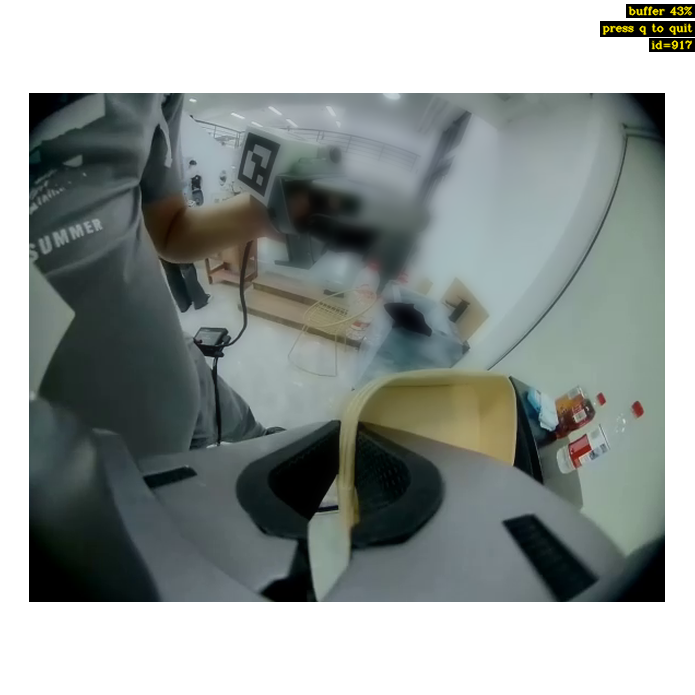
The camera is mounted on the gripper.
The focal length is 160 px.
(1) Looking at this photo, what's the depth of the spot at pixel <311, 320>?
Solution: 1.63m
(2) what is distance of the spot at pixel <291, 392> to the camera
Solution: 1.20m
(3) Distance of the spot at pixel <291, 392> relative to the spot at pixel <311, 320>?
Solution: 0.75m
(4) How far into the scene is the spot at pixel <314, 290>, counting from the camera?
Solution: 1.85m
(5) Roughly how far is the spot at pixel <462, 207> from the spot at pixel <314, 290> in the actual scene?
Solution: 1.86m
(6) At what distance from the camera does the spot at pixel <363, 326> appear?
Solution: 1.49m
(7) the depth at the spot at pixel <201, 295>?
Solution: 1.30m
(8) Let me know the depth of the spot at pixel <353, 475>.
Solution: 0.09m
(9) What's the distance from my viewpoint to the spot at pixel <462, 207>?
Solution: 1.17m
